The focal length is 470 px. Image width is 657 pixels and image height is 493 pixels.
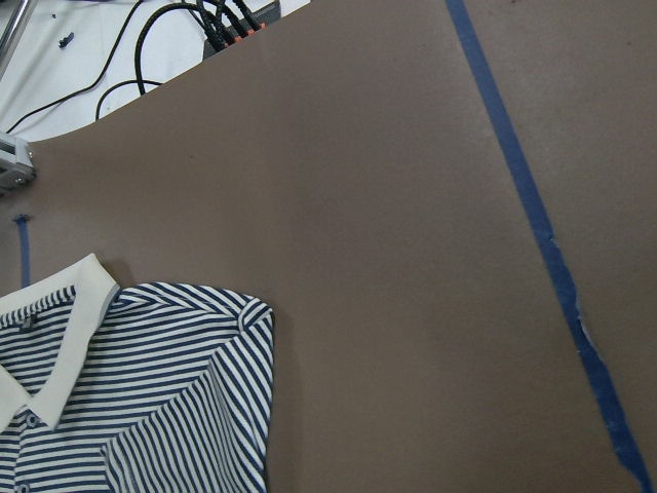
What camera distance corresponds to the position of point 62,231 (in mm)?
410

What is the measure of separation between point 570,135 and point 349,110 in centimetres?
13.8

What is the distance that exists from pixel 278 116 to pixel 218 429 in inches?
8.62

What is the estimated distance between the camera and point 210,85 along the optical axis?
37.6 cm

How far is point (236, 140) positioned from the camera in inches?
13.99

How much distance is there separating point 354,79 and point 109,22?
45.1 cm

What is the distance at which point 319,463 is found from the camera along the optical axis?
0.28m

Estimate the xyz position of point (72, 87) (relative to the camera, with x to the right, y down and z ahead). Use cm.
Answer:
(-33.3, -20.3, 61.3)

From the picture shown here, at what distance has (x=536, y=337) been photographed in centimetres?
25.1

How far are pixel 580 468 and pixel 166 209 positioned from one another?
0.32m

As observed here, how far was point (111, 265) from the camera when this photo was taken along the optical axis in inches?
15.00

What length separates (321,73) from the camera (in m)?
0.34

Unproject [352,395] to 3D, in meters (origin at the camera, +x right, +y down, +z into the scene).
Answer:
(0.014, 0.090, 0.283)

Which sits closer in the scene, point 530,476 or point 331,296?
point 530,476

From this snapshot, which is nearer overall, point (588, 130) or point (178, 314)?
point (588, 130)

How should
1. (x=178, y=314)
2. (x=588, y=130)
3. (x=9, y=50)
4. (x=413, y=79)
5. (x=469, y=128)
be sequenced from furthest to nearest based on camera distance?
(x=9, y=50) → (x=178, y=314) → (x=413, y=79) → (x=469, y=128) → (x=588, y=130)

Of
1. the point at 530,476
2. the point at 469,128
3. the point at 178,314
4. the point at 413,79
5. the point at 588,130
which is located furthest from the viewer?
the point at 178,314

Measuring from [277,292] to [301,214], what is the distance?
55mm

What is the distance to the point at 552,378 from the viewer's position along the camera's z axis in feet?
0.80

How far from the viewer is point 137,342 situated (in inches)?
13.83

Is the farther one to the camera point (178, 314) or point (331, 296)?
point (178, 314)

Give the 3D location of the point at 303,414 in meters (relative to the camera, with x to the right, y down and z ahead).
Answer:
(-0.016, 0.105, 0.293)

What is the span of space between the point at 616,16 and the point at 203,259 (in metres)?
0.30
